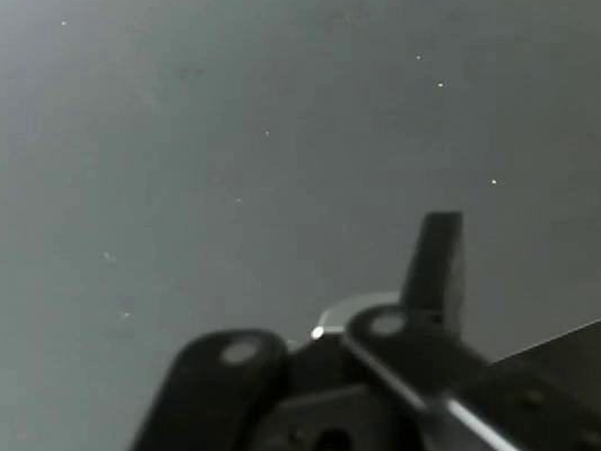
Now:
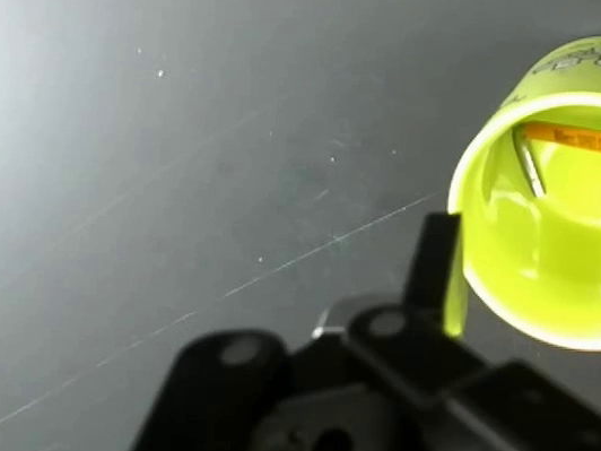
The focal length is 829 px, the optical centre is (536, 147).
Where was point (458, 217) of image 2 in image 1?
moved
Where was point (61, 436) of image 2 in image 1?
out of view
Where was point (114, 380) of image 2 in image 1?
out of view
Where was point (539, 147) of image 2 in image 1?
out of view
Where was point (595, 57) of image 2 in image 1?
out of view
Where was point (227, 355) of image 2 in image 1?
on the gripper
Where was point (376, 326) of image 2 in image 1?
on the gripper
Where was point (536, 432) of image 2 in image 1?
on the gripper
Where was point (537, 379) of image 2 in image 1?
on the gripper
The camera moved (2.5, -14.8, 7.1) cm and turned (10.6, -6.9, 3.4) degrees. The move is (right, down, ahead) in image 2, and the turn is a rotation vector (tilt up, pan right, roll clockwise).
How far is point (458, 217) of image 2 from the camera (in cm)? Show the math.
Match in image 1: it moved, so can't triangulate
Depth by eye ≈ 15.0 cm
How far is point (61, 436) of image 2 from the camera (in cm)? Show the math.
Match in image 1: out of view, so can't triangulate
Depth by eye ≈ 44.7 cm
